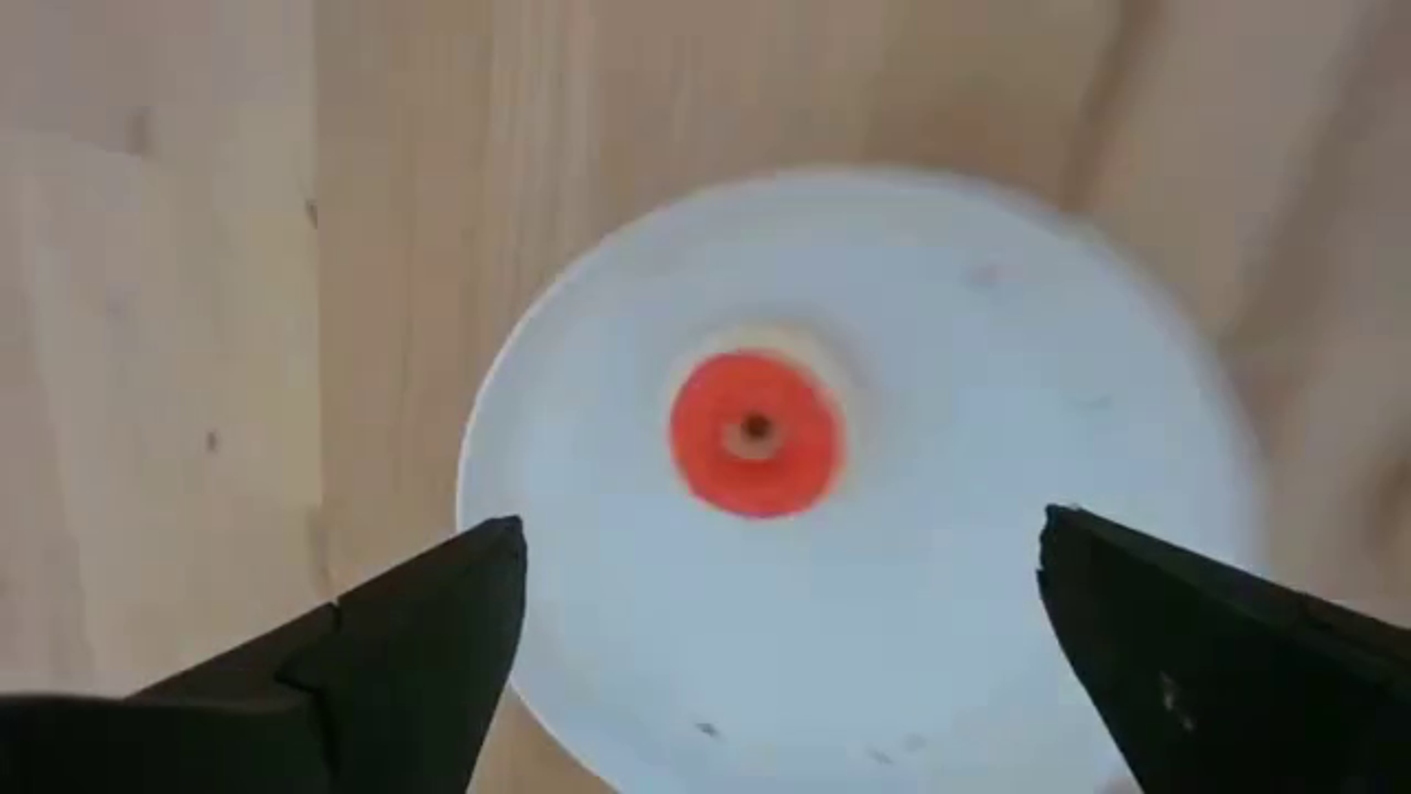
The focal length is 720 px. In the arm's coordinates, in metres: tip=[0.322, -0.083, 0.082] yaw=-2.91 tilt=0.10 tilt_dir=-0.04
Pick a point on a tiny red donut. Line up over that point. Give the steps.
Tiny red donut: pixel (752, 433)
Spot straight below the gripper: (780, 405)
Offset right in the image ≈ -0.006 m
Offset up in the image ≈ -0.008 m
Image right, in the arm's axes = (cos(yaw), sin(yaw)) = (cos(-2.91), sin(-2.91)) = (-0.973, -0.230)
Image up, in the arm's axes = (-sin(yaw), cos(yaw)) = (0.230, -0.973)
Move = offset right × image right + offset up × image up = -0.006 × (-0.973, -0.230) + (-0.008) × (0.230, -0.973) = (0.004, 0.009) m
New position = tip + move = (0.322, -0.083) + (0.004, 0.009) = (0.326, -0.074) m
Distance to move = √(0.004² + 0.009²) = 0.010 m
Lined up already (within 0.02 m)? 0.010 < 0.02, so yes
